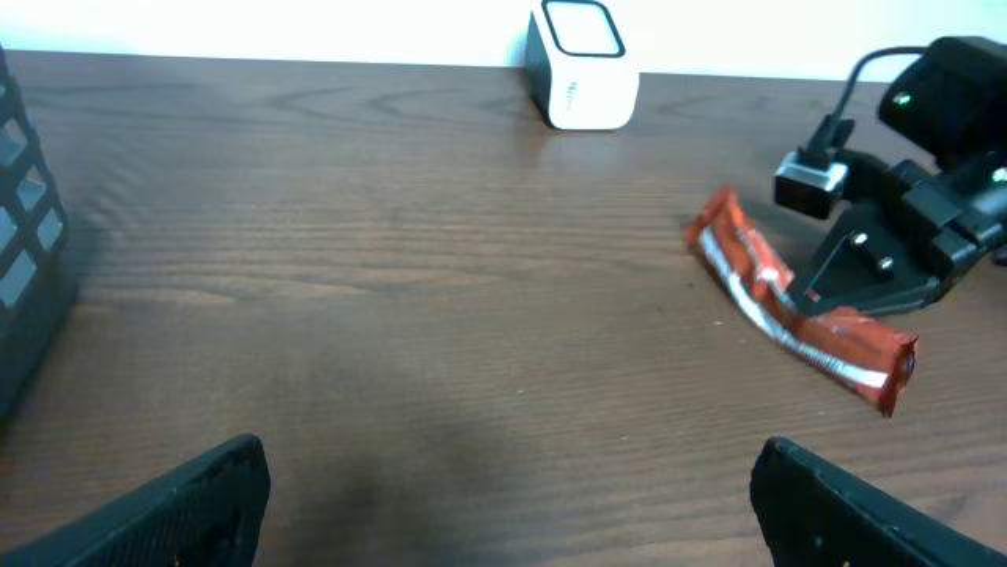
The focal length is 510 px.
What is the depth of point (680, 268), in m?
0.366
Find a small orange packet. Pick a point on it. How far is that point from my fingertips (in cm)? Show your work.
Where the fingertips would meet: pixel (501, 466), depth ≈ 9.5 cm
Small orange packet: pixel (847, 345), depth ≈ 29.8 cm
Forward = object depth - fingertip depth = 29.8 - 9.5 = 20.3 cm
Right of the fingertips ≈ 20.1 cm
Down from the fingertips ≈ 0.2 cm
Straight-line distance = sqrt(forward^2 + right^2 + down^2) = sqrt(20.3^2 + 20.1^2 + 0.2^2) = 28.6 cm
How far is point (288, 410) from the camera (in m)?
0.246
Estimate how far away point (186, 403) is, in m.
0.240
